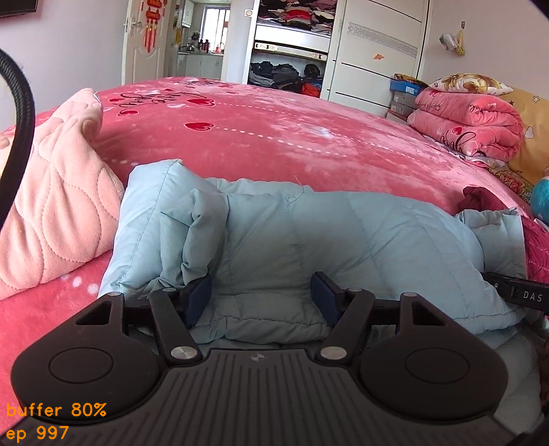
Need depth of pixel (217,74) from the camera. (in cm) Pixel (217,74) sits about 413.9 centimetres away.
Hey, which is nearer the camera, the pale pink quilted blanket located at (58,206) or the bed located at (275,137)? Going with the pale pink quilted blanket.
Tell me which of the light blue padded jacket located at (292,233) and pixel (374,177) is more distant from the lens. Pixel (374,177) is more distant.
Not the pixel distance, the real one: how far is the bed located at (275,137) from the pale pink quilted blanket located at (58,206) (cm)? That's roughly 40.0 centimetres.
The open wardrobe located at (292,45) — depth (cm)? Its depth is about 187.7 centimetres.
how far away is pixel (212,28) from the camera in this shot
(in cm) It's 369.3 centimetres away.
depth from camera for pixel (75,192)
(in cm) Pixel (75,192) sits about 15.8 centimetres away.
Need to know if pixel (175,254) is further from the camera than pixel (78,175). No
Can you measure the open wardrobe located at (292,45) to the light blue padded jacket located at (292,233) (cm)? Somewhere around 232.2 centimetres.
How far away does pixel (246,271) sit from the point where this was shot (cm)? Depth: 14.6 centimetres.
